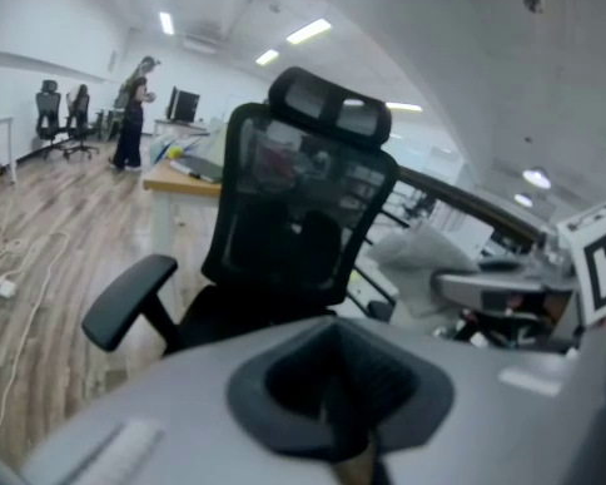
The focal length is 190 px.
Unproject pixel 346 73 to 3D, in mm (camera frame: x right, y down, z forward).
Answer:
(900, -3998, 3359)

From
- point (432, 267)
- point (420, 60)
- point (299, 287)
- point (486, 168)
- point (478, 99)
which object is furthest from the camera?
point (486, 168)

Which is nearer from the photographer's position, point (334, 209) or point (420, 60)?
point (334, 209)

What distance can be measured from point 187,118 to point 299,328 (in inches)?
135.34

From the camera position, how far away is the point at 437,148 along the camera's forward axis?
3.874m

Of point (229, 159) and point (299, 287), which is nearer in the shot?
point (229, 159)

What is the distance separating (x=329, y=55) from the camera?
9.402 ft

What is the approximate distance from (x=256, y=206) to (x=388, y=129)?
0.432m

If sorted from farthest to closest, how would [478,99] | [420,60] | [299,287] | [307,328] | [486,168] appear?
[486,168]
[478,99]
[420,60]
[299,287]
[307,328]

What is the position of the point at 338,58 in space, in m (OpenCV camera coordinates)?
(0.623, -3.895, 2.870)

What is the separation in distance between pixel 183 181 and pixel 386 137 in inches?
23.01

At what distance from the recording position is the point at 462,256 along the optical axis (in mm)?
143

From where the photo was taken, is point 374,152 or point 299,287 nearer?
point 374,152

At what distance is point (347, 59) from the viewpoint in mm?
2801

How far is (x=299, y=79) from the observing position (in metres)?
0.413

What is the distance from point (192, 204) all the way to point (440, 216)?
505.0cm

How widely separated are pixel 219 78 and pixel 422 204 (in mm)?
6160

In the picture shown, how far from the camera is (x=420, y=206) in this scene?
12.039 ft

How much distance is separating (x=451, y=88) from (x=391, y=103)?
2850mm

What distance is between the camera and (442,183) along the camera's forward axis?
1.905 ft

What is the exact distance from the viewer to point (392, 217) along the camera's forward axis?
2.614ft

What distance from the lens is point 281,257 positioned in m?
0.561

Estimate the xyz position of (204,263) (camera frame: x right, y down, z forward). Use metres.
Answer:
(-0.300, 0.068, 0.556)
